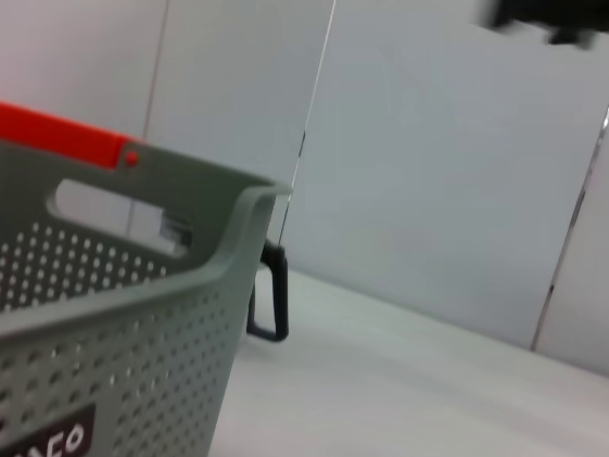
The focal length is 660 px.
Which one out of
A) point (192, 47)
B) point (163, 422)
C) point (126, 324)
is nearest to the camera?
point (126, 324)

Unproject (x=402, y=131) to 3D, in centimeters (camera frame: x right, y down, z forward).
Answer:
(13.5, -13.4, 92.2)

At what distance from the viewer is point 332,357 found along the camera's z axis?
665 millimetres

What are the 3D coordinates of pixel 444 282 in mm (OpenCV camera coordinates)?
(193, 75, 914)

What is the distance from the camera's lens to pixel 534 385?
2.403 feet

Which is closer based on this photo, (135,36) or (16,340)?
(16,340)

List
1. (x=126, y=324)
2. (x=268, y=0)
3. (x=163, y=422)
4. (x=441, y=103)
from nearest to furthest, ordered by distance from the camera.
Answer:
(x=126, y=324) < (x=163, y=422) < (x=268, y=0) < (x=441, y=103)

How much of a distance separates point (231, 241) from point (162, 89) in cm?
40.0

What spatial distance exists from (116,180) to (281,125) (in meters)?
0.500

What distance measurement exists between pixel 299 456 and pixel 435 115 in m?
0.572

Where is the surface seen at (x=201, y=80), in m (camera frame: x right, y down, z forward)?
(-0.110, -0.158, 0.710)

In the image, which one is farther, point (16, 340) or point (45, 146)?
point (45, 146)

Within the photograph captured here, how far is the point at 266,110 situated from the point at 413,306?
0.341 m

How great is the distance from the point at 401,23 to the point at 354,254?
32.6cm

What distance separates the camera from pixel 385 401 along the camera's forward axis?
590 millimetres

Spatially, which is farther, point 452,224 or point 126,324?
point 452,224

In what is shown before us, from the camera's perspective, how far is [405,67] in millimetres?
913

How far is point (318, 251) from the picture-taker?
3.232 feet

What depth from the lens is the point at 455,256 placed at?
35.69 inches

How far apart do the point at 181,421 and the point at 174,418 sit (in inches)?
0.40

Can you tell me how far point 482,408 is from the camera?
2.055ft

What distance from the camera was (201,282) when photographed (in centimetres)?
27.0

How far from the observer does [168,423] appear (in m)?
0.299
